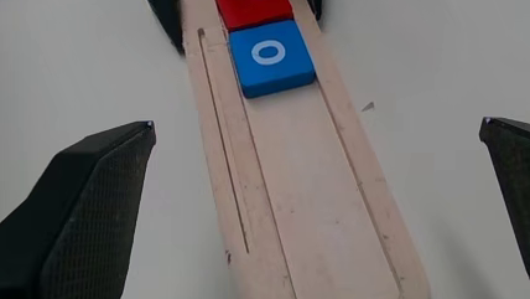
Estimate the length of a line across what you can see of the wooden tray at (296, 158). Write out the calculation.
Actual span ≈ 6.3 cm
Opposite edges: (210, 177), (367, 143)
Span in pixels = √((367 - 210)² + (177 - 143)²) = 161 px
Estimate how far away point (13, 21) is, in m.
0.239
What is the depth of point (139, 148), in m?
0.095
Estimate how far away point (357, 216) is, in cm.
17.8
